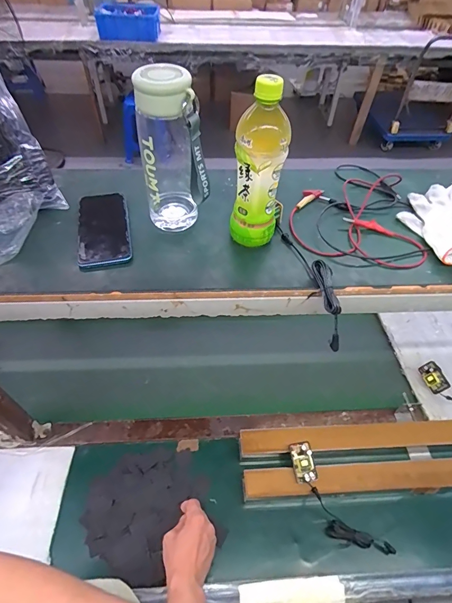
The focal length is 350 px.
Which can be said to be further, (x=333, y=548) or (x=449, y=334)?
(x=449, y=334)

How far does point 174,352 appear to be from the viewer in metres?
0.962

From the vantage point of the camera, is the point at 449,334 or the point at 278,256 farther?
the point at 449,334

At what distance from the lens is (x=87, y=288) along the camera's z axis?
0.476 m

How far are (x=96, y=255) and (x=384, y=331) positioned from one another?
2.727ft

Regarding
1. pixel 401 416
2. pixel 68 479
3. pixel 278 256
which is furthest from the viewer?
pixel 401 416

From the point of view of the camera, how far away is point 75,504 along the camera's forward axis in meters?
0.705

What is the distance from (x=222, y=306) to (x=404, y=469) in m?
0.541

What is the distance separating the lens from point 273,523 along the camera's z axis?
27.39 inches

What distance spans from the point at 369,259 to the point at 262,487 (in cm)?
48.5

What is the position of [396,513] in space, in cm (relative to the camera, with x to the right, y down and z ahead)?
(35.0, 43.5, 72.4)

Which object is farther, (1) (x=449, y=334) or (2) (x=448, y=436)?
(1) (x=449, y=334)

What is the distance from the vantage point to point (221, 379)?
918 millimetres

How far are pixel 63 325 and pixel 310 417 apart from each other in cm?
70.0

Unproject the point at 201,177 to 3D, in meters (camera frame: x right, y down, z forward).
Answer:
(-0.033, -0.170, 0.483)

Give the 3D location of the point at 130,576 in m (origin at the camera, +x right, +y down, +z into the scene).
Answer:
(-0.168, 0.484, 0.621)

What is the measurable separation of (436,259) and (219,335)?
57.7 centimetres

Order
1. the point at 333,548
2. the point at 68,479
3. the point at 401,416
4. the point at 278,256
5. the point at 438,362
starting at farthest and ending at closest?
the point at 438,362 → the point at 401,416 → the point at 68,479 → the point at 333,548 → the point at 278,256

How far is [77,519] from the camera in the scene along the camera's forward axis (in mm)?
690

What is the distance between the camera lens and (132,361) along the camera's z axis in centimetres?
94.4

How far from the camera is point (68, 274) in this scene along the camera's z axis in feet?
1.589

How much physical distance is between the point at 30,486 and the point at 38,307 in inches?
18.25

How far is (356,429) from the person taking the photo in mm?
786
